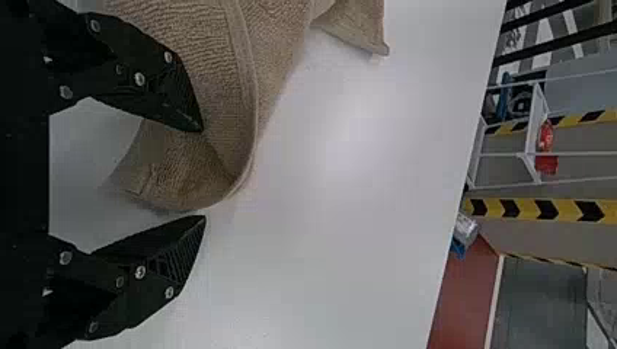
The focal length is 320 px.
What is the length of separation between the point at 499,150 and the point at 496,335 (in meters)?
1.526

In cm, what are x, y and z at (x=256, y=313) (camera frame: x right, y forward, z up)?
(-3.9, 22.0, -9.8)

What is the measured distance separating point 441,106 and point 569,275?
530.3 centimetres

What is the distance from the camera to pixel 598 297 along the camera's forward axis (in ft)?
16.555

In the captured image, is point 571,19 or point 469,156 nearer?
point 469,156

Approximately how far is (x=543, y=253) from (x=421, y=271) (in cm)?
246.2

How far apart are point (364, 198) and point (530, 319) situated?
3786 millimetres

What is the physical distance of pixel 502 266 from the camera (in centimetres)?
268.1

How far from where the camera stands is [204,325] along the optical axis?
0.644 ft

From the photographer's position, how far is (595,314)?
514.5 centimetres

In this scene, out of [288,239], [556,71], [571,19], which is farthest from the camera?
[571,19]

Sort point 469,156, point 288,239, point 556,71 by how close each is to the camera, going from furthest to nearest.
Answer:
1. point 556,71
2. point 469,156
3. point 288,239

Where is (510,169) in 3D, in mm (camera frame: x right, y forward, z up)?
(1283, 2045, 25)

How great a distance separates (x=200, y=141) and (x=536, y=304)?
4.101 meters

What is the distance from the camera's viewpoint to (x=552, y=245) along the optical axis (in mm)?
2087

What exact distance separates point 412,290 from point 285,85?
254 mm

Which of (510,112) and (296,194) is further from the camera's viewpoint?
(510,112)

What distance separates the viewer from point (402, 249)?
13.21 inches

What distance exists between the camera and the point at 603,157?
1.736 metres

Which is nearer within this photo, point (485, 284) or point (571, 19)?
point (485, 284)

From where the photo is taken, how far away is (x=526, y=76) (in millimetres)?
2403

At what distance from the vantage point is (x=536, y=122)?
1.824m

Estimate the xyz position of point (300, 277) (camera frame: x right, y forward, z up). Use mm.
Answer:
(-10, 246, -81)
